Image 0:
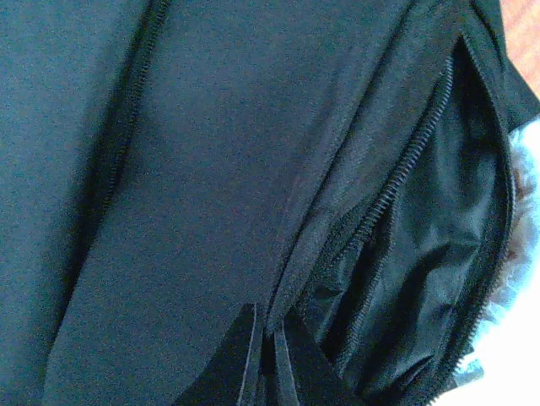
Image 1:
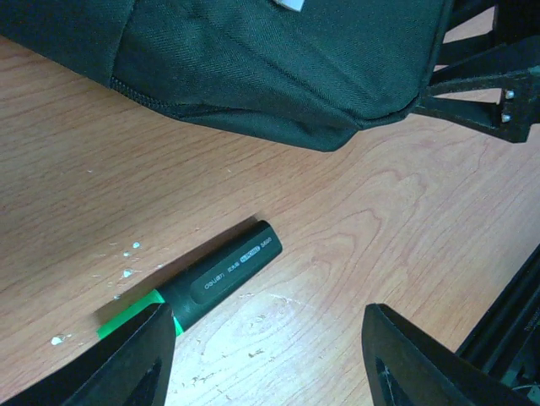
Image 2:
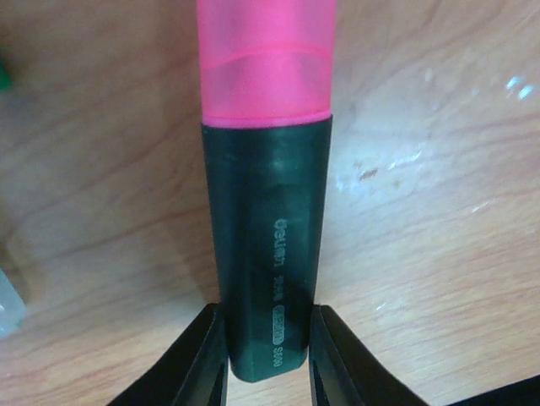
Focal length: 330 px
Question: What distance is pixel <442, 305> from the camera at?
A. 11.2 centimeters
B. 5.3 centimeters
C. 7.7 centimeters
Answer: A.

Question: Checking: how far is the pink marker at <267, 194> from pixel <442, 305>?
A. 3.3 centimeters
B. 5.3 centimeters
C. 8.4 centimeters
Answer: C.

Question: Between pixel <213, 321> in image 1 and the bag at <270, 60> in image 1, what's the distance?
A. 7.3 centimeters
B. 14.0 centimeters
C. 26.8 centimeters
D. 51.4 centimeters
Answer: B.

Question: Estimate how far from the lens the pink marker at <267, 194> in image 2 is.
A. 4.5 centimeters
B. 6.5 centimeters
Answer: B.

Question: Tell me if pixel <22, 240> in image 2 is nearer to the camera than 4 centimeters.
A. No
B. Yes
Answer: A.

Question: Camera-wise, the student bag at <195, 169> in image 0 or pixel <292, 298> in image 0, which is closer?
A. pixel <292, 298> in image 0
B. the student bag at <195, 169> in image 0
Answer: A.

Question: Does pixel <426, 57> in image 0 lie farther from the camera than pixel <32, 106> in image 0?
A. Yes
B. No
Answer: B.

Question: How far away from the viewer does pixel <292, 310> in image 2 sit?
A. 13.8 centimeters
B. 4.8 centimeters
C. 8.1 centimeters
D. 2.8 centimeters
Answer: C.

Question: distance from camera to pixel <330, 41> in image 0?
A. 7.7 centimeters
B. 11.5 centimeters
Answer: B.

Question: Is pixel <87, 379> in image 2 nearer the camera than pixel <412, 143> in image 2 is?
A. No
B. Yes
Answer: A.

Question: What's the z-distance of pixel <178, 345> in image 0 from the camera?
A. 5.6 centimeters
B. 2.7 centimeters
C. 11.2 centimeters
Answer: C.

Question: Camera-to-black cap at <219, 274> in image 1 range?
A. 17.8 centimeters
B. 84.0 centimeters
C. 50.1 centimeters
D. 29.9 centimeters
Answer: A.

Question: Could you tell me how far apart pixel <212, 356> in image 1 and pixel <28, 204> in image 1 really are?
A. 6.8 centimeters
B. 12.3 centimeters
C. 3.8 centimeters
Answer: B.

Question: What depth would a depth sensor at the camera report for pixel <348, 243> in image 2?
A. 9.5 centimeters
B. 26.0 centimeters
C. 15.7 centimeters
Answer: A.

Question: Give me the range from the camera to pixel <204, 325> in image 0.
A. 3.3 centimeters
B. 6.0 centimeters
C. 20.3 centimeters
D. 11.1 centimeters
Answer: D.

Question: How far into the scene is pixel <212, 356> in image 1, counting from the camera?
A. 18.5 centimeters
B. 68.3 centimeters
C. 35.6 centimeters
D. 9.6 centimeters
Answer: A.

